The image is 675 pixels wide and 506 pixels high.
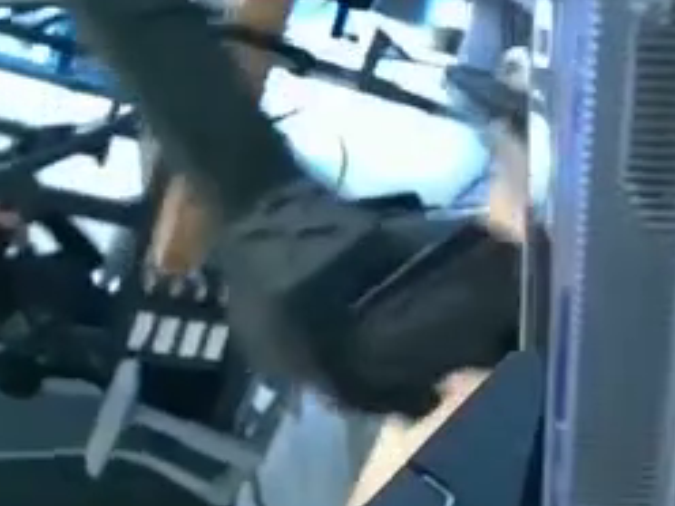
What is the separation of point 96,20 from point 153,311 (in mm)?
1274

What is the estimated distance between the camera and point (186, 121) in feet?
1.031

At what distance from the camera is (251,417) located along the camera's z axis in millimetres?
1778

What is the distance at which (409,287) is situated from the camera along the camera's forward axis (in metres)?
0.310

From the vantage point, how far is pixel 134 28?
1.011ft

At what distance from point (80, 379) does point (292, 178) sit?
5.041ft

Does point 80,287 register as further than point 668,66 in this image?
Yes

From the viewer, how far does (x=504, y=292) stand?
32.6 cm

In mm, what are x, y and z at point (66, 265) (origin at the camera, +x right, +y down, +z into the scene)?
(-439, 20, 1588)

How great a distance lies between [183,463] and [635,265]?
6.232 feet

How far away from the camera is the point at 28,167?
149.9 centimetres

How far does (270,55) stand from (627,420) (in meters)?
1.190

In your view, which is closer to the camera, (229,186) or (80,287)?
(229,186)

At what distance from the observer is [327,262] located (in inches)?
11.99

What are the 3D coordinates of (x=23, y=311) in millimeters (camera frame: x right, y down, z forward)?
(-506, 97, 1584)

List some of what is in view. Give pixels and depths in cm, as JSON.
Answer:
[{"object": "dark jewel case", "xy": [613, 197], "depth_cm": 5.7}]

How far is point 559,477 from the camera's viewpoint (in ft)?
0.211
